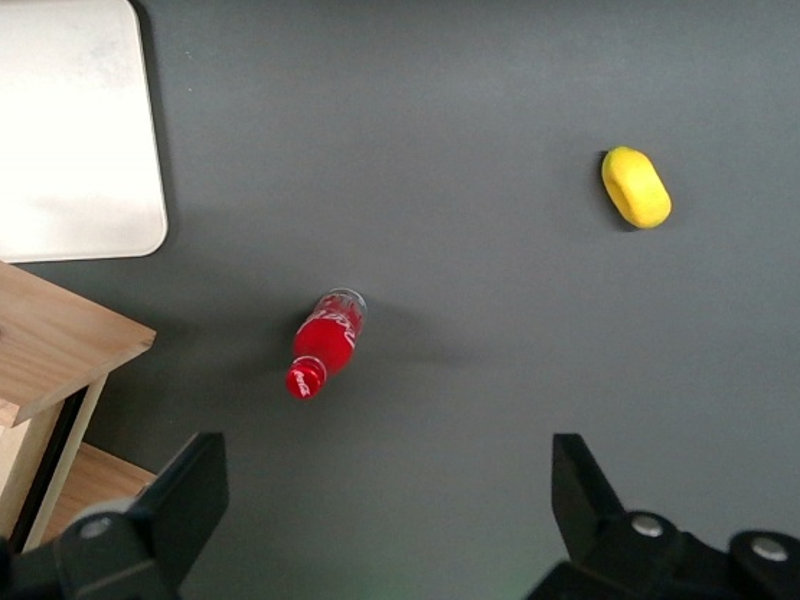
Query: Give the true size of the yellow lemon along its longest axis. Measure in cm.
Result: 8.7 cm
Query: From this vantage point, how far off is the red bottle? Measure in cm.
Result: 47.2 cm
Query: Quick check: width of the yellow lemon? Measure in cm.
Result: 4.9 cm
